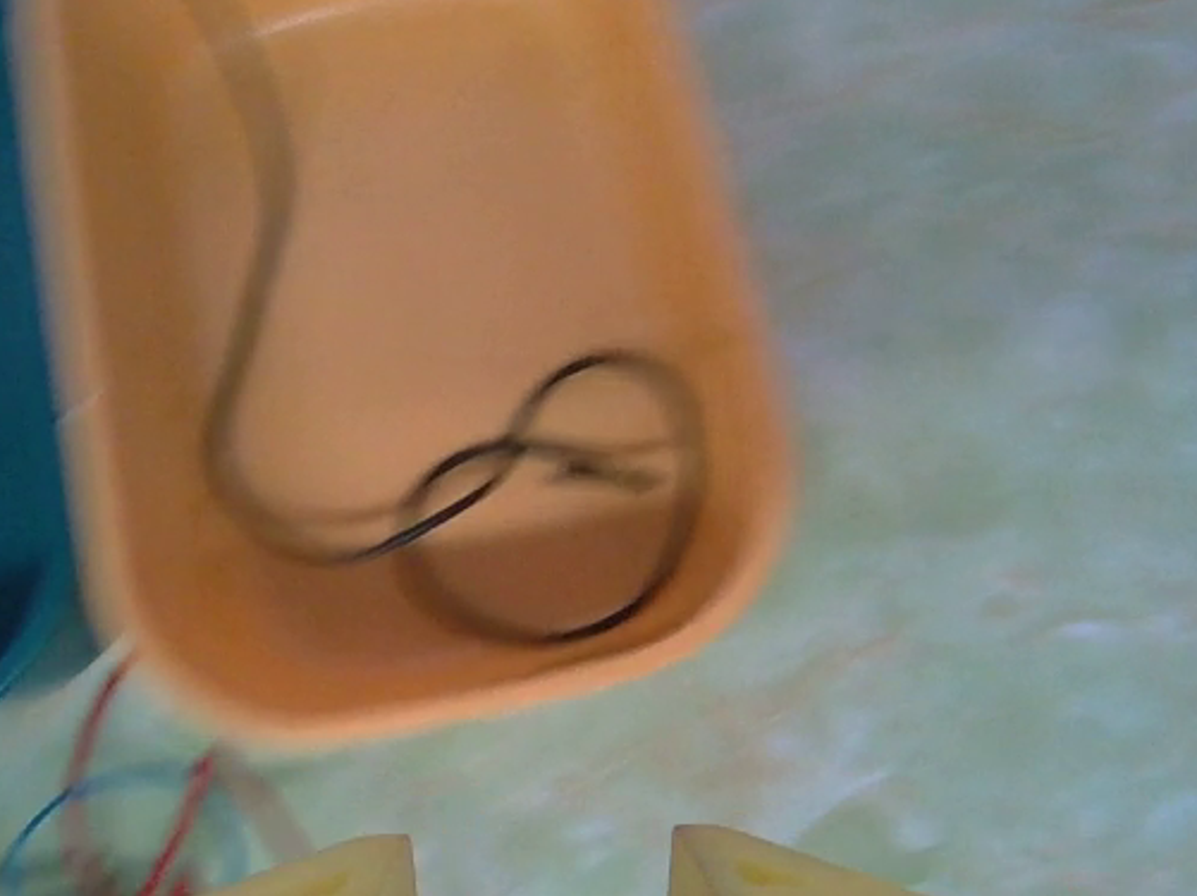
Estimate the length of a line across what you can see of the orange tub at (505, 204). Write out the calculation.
Real size ≈ 16.7 cm
Edge pixels: (58, 357), (746, 273)
Apparent size = sqrt((746 - 58)^2 + (357 - 273)^2) = 693 px
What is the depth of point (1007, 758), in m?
0.26
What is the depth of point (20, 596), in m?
0.28
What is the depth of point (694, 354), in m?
0.27
